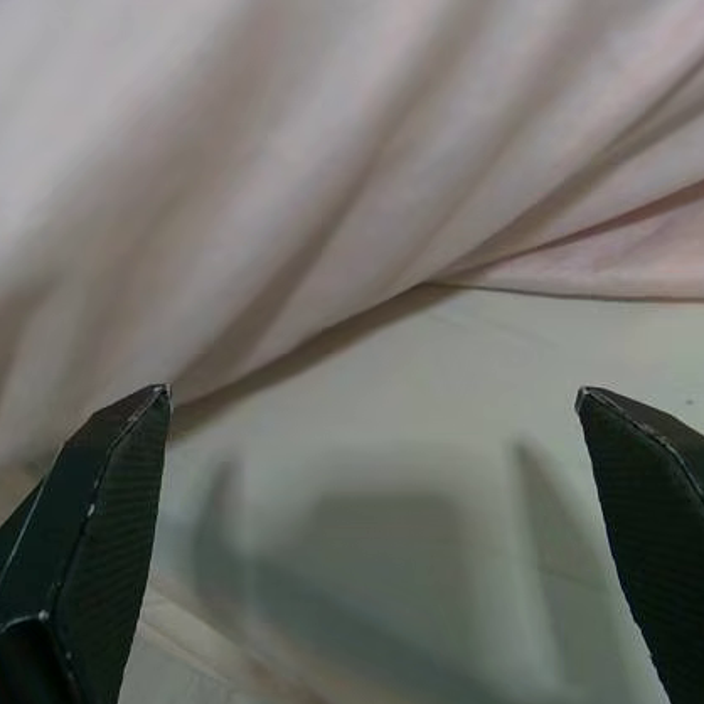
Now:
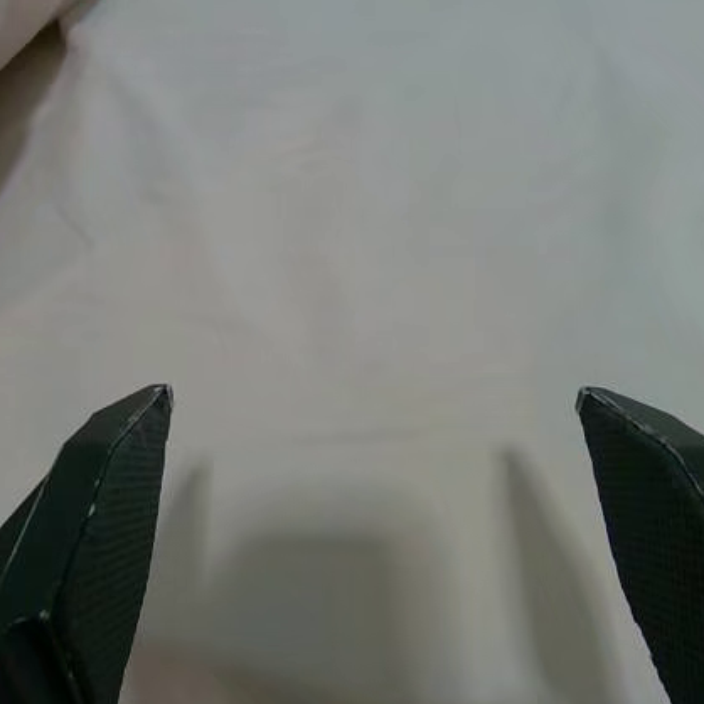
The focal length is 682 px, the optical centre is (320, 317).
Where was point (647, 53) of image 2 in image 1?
out of view
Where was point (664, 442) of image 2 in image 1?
on the gripper
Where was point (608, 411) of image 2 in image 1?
on the gripper
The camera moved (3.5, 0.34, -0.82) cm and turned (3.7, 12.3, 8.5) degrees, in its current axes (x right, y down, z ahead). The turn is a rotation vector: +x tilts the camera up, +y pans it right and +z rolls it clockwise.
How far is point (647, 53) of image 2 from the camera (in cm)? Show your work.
Same point in image 1: out of view, so can't triangulate
Depth by eye: about 21.7 cm
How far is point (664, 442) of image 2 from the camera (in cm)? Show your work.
Same point in image 1: it moves with the camera, so can't triangulate
Depth by eye: about 8.6 cm
